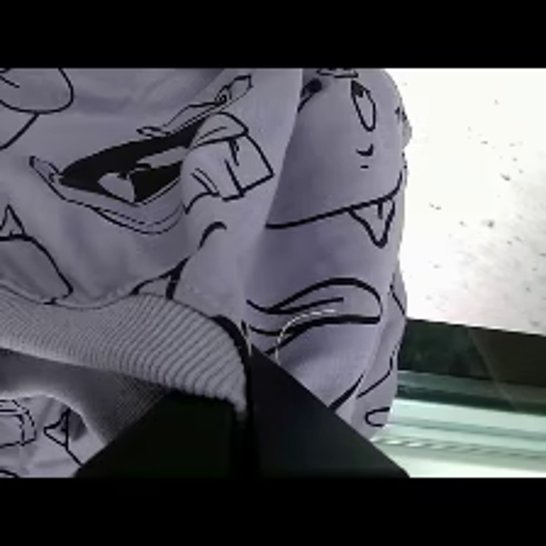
depth of point (408, 262)
0.370m
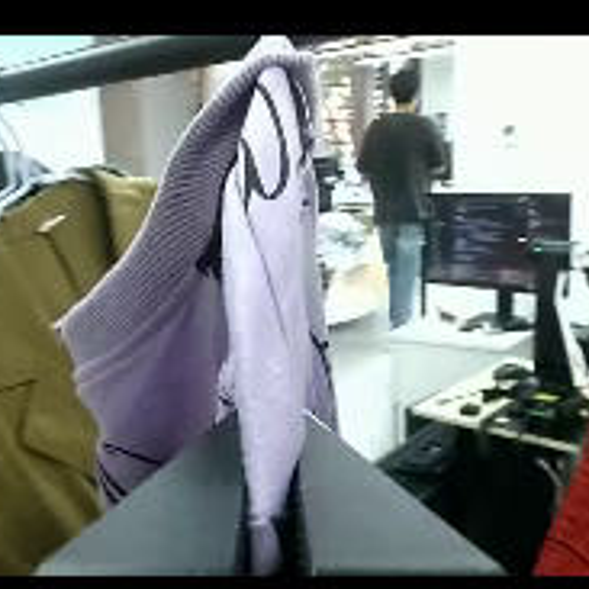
depth of point (14, 271)
0.470m
